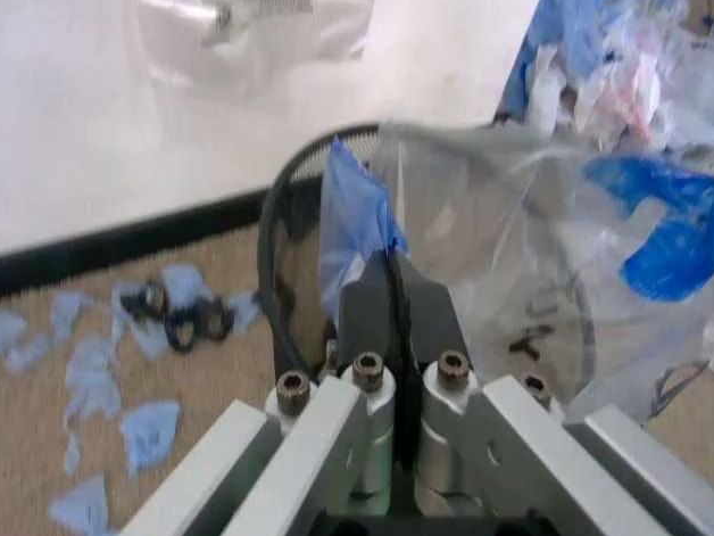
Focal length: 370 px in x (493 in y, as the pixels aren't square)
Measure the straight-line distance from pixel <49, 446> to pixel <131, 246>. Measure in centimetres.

Estimated: 20.2 cm.

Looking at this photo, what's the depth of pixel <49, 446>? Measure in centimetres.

38.5 cm from the camera.

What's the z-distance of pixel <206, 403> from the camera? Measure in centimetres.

44.1 cm from the camera.

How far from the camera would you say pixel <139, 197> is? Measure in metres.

It's about 0.478 m away.

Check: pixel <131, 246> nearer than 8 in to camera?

No

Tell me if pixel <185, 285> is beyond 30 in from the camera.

No

